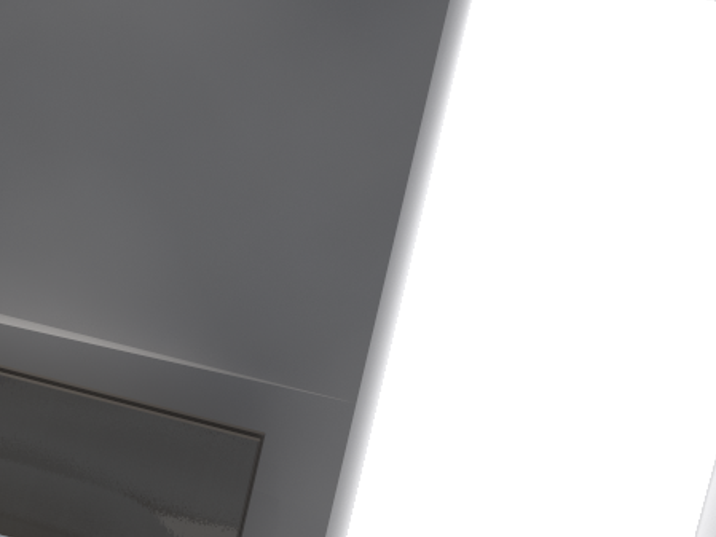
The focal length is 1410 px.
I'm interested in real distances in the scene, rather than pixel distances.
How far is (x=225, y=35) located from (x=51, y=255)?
62cm

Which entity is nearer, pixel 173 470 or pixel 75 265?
pixel 173 470

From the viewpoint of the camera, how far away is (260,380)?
3071 mm

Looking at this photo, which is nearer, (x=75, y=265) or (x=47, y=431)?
(x=47, y=431)

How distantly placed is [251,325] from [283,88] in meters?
0.52

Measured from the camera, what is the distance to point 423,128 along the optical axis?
3.11 metres

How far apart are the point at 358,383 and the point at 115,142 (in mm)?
743

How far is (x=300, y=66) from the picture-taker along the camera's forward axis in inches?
118

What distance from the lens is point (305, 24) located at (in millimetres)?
2991

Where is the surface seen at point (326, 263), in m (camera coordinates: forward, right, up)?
(3.04, -0.07, 0.01)

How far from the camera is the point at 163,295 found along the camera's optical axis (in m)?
3.08

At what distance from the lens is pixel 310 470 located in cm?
308

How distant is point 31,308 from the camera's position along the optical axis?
3.12 metres

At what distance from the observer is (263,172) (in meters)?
3.03

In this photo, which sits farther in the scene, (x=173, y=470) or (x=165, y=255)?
(x=165, y=255)

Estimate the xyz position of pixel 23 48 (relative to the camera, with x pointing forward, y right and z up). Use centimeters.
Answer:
(306, -73, 48)

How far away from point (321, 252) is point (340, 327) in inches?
6.6

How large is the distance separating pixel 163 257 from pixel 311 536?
69 centimetres

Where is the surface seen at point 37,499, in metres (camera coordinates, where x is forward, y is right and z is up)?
(2.91, -0.67, -0.48)

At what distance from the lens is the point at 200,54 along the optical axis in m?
3.02

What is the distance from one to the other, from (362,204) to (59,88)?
0.71 meters
